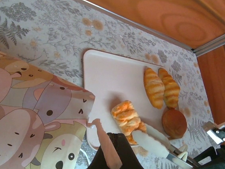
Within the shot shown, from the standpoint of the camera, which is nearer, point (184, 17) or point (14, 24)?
point (14, 24)

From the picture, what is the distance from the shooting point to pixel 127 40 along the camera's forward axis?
56.2cm

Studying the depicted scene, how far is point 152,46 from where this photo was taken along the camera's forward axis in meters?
0.64

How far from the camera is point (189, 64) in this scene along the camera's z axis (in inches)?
30.47

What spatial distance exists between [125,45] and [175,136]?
345 mm

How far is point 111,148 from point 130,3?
59.6 centimetres

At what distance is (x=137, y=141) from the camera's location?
38.1 cm

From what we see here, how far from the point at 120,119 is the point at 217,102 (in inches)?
24.42

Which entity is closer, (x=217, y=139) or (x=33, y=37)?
(x=217, y=139)

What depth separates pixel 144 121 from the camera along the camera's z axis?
47.8 cm

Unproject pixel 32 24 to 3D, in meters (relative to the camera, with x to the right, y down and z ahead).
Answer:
(-0.196, -0.148, 0.380)

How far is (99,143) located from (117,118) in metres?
0.07

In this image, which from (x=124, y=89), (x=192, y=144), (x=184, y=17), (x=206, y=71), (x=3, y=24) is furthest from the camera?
(x=206, y=71)

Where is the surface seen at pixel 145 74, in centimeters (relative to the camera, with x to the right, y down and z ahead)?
(11.3, -3.6, 53.2)

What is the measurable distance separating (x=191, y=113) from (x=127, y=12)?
479mm

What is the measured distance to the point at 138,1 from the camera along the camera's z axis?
0.56 meters

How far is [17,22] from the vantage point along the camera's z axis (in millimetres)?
361

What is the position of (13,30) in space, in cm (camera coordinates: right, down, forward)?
(-22.3, -12.2, 34.9)

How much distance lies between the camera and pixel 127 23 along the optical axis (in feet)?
1.98

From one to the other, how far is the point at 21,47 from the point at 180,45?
2.363 feet

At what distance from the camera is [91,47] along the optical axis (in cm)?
45.9

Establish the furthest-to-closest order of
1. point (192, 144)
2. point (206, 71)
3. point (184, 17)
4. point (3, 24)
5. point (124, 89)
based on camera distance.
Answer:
point (206, 71) > point (184, 17) > point (192, 144) > point (124, 89) > point (3, 24)

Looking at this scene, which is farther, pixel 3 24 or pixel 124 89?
pixel 124 89
